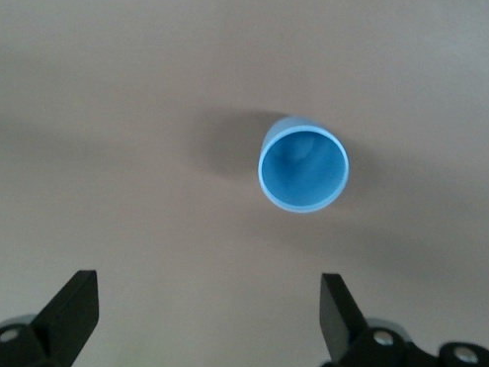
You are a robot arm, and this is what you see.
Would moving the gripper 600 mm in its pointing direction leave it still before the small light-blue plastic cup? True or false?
false
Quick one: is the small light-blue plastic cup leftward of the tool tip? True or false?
false
